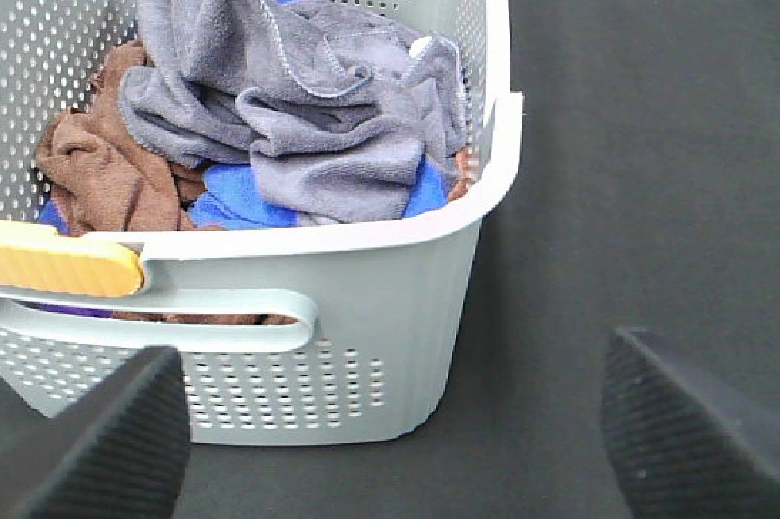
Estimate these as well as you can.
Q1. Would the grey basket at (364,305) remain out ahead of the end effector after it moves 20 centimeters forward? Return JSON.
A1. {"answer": false}

